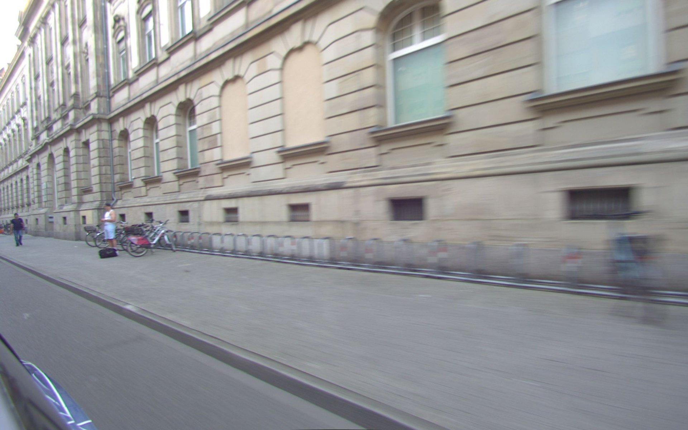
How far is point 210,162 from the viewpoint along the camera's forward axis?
1315cm

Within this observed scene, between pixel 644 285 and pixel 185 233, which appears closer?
pixel 644 285

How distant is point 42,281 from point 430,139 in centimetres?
1001

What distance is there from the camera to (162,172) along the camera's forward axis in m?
15.9

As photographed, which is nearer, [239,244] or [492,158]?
[492,158]

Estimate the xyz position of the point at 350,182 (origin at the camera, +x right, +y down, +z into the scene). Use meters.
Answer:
(0.30, -0.73, 8.66)

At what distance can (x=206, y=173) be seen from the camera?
13.3 m

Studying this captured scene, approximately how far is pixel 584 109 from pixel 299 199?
6549 millimetres

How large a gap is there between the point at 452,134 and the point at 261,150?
620 cm

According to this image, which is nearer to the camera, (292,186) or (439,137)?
(439,137)

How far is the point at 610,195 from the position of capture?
5.76 meters

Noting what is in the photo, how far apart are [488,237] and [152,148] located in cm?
1631

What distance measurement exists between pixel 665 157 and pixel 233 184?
11051 mm

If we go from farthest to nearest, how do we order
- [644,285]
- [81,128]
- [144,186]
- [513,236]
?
[81,128]
[144,186]
[513,236]
[644,285]

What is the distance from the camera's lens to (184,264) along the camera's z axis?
998cm

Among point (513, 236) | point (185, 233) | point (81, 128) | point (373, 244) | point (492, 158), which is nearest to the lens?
point (513, 236)

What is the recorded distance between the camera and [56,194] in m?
26.7

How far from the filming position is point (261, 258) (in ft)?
34.2

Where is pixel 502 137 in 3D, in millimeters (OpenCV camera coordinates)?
(3018, -1370, 6577)

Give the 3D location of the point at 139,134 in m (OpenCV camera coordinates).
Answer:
(-9.67, -3.74, 17.32)

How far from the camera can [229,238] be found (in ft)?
39.2

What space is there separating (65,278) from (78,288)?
1.80 m

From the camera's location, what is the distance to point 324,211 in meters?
9.16
